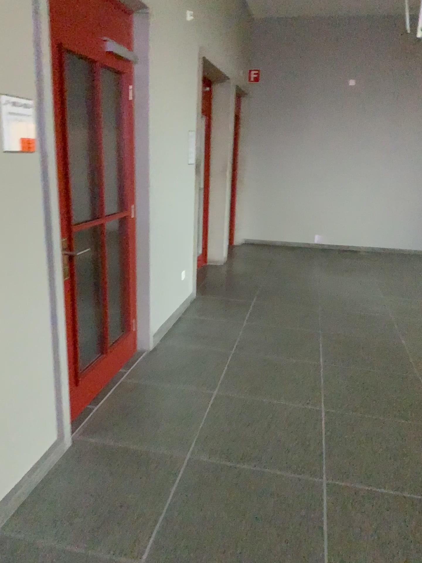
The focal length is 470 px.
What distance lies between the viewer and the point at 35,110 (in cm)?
195

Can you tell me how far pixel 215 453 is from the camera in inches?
95.8

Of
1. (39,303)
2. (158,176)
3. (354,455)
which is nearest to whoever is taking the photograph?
(39,303)

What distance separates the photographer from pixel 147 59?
318 cm

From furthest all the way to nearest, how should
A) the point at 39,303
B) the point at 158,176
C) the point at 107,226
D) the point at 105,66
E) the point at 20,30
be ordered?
1. the point at 158,176
2. the point at 107,226
3. the point at 105,66
4. the point at 39,303
5. the point at 20,30

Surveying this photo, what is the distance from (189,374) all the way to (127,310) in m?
0.65

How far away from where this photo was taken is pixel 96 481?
86.1 inches

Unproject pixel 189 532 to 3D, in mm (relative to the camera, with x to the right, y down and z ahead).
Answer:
(-87, 1063, 1926)

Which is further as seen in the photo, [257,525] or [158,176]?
[158,176]

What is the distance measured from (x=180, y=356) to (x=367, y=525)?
1.87 meters

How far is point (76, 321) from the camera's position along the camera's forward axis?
2.77 metres

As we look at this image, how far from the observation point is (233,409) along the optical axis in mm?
2857

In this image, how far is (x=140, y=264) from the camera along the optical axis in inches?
136

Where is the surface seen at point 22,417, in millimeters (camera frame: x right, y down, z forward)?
(-831, 629, 2055)

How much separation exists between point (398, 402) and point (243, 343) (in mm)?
1292

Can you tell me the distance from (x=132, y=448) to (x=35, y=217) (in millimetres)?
1285

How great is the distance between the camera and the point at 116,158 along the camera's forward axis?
3.11 m

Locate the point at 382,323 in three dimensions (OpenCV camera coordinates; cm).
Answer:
(164, 46, 443)

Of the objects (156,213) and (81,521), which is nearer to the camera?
(81,521)

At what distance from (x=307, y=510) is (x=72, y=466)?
1.14 m

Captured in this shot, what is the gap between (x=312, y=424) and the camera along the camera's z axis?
2.73m

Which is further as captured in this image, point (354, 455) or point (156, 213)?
point (156, 213)

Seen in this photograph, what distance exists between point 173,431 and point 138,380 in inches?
25.9
